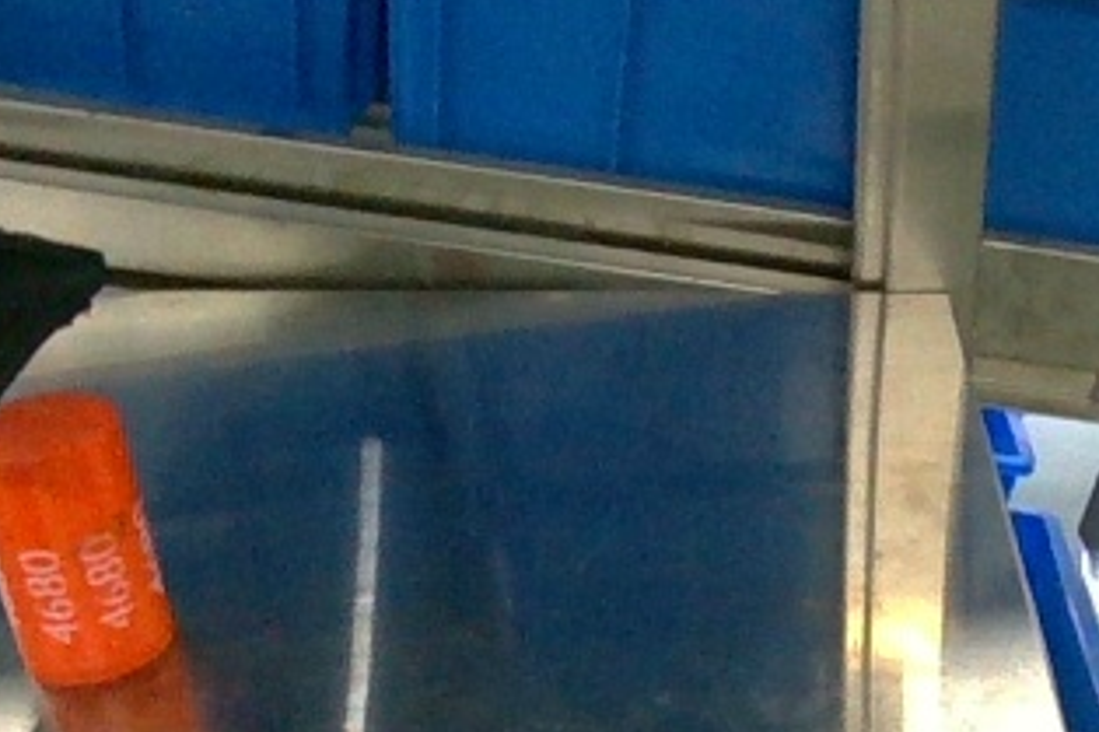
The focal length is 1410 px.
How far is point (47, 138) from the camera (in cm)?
76.6
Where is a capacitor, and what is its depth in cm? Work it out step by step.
Pixel: (75, 565)
Edges: (26, 396), (108, 686)
Span in pixels = √((108 - 26)² + (686 - 396)²) = 301 px
True span ≈ 9.5 cm
Distance = focal length × true span / span in pixels = 1410 × 9.5 / 301 = 44.5 cm
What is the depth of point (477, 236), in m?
0.768
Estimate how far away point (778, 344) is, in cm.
69.9
